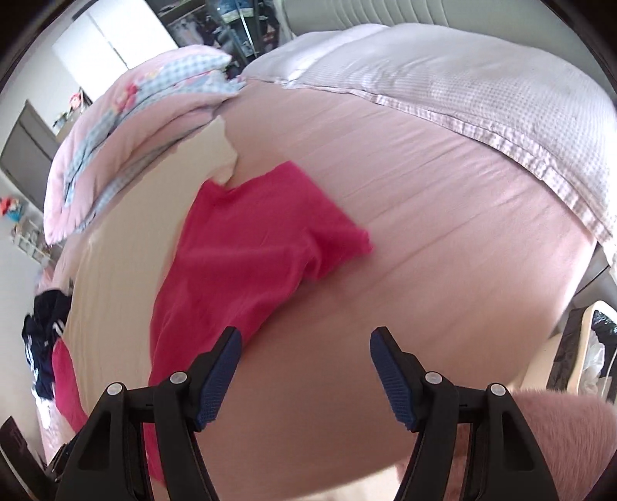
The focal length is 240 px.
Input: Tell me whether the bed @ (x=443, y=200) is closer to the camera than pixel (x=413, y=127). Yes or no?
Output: yes
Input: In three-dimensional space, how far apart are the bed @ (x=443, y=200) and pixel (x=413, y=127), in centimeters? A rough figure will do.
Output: 12
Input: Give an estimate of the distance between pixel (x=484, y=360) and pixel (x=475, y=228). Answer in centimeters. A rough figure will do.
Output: 10
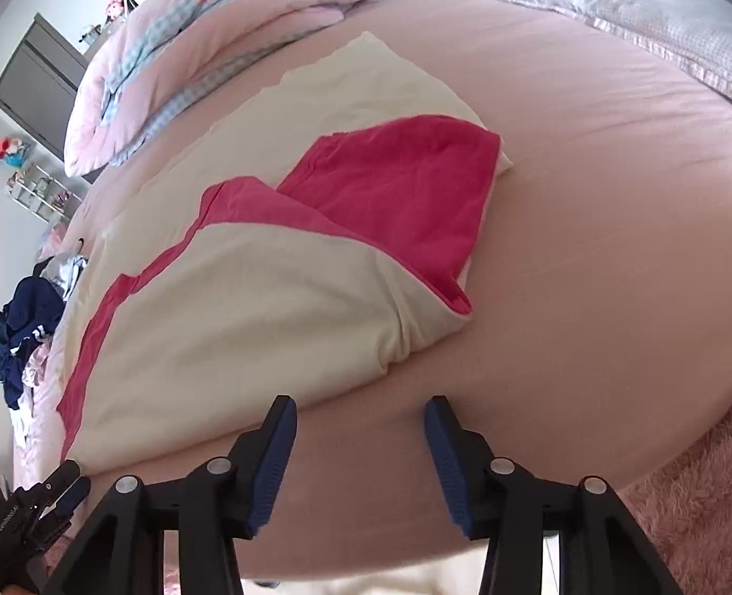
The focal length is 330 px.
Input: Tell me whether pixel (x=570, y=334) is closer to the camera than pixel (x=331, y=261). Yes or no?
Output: yes
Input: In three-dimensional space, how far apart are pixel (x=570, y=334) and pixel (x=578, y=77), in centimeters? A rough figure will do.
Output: 22
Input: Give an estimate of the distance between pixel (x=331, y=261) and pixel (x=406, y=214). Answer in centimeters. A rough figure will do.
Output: 4
